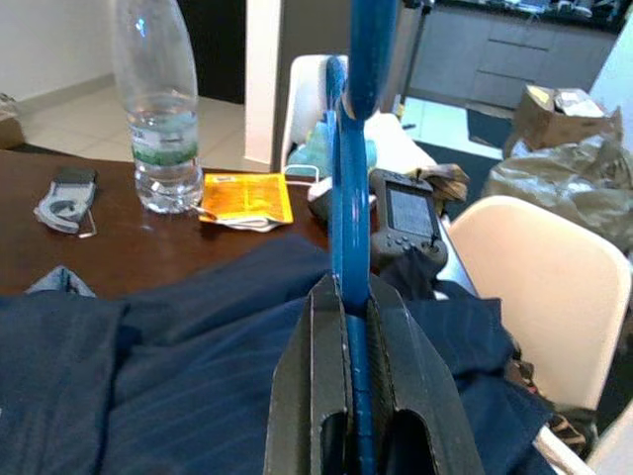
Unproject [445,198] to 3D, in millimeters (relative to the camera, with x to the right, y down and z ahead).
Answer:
(344, -103, 1084)

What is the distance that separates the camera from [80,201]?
476mm

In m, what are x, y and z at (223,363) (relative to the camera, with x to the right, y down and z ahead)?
(-0.046, 0.062, 0.194)

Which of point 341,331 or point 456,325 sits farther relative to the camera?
point 456,325

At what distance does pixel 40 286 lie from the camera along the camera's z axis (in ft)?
1.083

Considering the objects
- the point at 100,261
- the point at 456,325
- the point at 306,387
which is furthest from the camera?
the point at 100,261

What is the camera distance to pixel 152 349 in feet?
0.653

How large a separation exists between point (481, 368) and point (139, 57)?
0.405 m

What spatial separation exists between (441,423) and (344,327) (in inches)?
1.01

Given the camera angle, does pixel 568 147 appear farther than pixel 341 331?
Yes

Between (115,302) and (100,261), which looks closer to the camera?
(115,302)

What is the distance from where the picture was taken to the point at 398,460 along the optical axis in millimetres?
67

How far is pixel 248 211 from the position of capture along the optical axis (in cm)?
51.7

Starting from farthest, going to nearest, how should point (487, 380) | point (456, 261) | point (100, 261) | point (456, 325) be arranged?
point (456, 261) → point (100, 261) → point (456, 325) → point (487, 380)

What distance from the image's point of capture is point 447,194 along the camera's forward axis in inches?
42.61

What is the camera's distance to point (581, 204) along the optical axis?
1.297m

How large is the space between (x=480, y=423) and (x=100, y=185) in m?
0.510

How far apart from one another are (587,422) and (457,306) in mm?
362

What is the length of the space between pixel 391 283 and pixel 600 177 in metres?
1.337

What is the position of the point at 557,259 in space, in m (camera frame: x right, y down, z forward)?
(0.332, 0.032, 0.555)

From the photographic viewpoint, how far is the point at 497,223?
0.596 m

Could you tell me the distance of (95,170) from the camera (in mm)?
510

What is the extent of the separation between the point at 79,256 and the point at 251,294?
270 millimetres
